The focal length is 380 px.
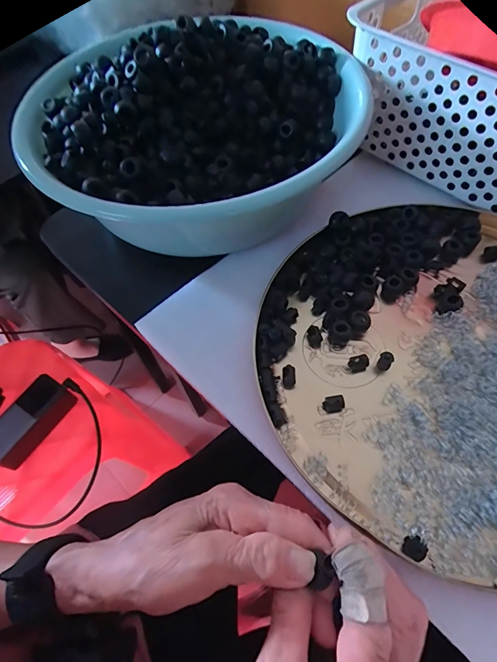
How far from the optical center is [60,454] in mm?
551

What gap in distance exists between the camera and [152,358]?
3.556 ft

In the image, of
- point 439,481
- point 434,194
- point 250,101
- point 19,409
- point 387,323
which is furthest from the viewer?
point 19,409

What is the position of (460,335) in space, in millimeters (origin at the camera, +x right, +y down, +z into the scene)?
(164, 3, 291)

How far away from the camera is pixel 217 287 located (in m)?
0.354

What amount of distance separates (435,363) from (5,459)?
0.542m

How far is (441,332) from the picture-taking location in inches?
11.63

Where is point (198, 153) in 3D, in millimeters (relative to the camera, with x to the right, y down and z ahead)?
(-42, -150, 316)

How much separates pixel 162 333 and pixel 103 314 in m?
0.694

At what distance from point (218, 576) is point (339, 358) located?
0.551 feet

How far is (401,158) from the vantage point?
1.259ft

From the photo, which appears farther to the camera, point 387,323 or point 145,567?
point 387,323

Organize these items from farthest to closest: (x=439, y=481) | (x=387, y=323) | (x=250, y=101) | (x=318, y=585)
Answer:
(x=250, y=101)
(x=387, y=323)
(x=439, y=481)
(x=318, y=585)

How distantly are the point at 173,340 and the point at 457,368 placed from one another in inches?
9.48

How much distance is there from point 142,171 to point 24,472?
46.3 cm

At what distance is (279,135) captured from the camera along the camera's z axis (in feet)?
1.163

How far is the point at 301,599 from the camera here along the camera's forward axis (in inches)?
7.51

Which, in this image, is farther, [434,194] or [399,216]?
[434,194]

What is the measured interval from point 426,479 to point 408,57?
13.11 inches

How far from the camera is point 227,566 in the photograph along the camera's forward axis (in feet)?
0.613

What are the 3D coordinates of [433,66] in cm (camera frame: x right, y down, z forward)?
(15.1, -21.6, 30.5)

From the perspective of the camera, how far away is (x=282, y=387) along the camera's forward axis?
28.1 cm

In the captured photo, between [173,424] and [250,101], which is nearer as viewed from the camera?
[250,101]
